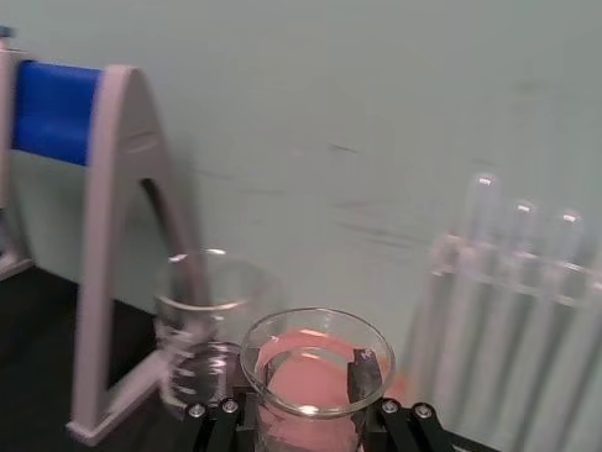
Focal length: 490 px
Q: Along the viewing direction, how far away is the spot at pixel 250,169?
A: 41.1 cm
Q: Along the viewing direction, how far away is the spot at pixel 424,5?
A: 30.6 cm
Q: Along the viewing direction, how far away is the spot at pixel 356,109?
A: 35.0 cm
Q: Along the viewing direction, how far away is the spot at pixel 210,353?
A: 36.5 cm
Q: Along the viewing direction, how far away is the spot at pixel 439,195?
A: 34.5 cm
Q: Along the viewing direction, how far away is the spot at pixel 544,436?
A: 36.8 cm
